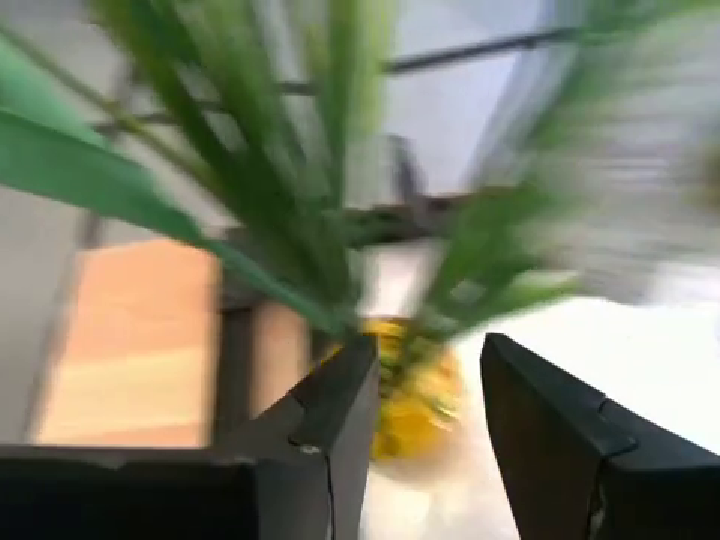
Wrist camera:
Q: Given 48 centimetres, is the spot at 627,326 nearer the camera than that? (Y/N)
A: Y
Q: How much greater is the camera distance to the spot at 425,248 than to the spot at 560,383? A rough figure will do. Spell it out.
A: Twenty-four centimetres
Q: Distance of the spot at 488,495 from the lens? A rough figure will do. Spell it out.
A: Twenty-four centimetres
